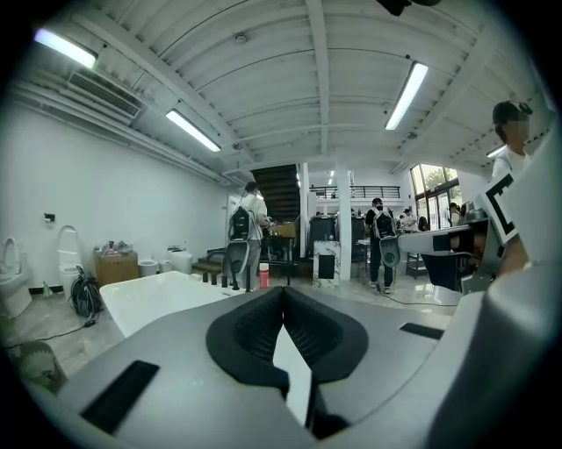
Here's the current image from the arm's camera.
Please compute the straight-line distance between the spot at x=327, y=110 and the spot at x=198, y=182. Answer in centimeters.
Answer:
419.4 centimeters
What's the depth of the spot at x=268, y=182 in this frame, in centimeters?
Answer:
490.7 centimeters
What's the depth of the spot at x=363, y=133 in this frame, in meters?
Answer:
2.655 meters
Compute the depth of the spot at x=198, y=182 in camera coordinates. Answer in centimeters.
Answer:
391.2 centimeters
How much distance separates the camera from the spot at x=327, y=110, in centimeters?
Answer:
191.1 centimeters
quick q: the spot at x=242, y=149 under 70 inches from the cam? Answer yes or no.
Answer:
No
